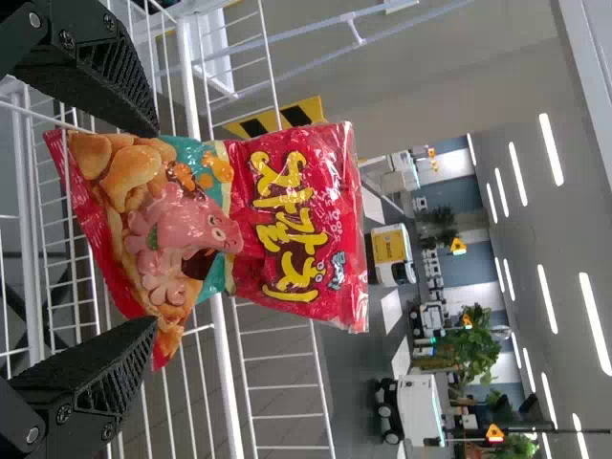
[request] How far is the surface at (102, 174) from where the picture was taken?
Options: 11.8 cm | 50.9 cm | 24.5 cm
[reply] 24.5 cm
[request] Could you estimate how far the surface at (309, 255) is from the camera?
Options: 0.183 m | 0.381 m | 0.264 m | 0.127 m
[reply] 0.264 m
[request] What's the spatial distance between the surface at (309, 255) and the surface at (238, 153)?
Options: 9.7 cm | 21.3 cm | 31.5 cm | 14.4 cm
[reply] 9.7 cm
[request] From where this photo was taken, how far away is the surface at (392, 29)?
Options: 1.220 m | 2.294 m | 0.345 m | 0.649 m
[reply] 1.220 m
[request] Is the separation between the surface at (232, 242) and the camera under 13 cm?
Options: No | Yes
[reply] No
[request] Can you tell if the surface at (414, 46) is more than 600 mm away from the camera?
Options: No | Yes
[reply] Yes
